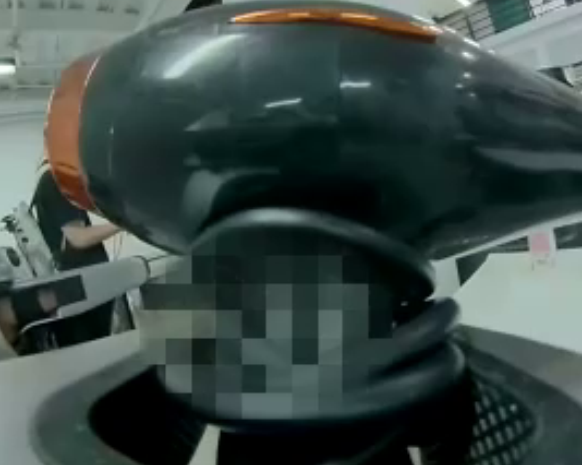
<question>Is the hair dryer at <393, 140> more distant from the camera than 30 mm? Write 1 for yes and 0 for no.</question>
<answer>1</answer>
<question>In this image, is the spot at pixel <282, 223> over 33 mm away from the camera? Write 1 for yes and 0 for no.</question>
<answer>1</answer>
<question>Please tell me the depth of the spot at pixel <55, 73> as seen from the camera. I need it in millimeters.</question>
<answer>2856</answer>
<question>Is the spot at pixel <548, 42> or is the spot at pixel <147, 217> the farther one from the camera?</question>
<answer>spot at pixel <548, 42></answer>
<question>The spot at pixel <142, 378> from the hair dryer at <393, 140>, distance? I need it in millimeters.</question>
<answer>80</answer>
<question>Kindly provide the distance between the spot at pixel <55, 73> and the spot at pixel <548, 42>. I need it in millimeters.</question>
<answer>6752</answer>
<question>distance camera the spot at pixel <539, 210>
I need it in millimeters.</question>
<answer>78</answer>
